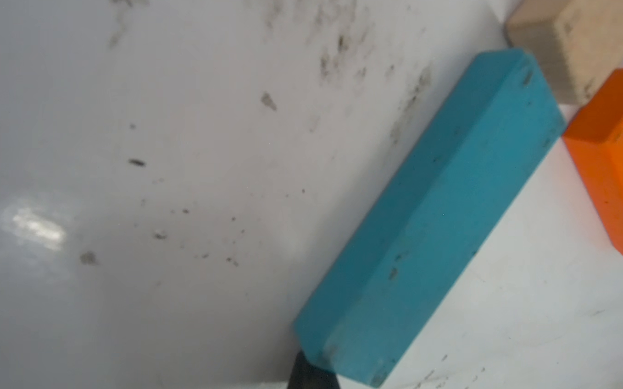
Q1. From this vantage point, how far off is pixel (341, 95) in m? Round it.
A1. 0.07 metres

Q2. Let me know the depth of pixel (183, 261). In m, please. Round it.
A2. 0.07 metres

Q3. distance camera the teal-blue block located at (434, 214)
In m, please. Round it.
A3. 0.08 metres

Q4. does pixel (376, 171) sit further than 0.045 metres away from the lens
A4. yes

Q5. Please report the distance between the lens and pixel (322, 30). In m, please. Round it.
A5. 0.07 metres

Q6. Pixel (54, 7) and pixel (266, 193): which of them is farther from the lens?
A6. pixel (266, 193)

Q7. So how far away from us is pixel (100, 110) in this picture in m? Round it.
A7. 0.06 metres

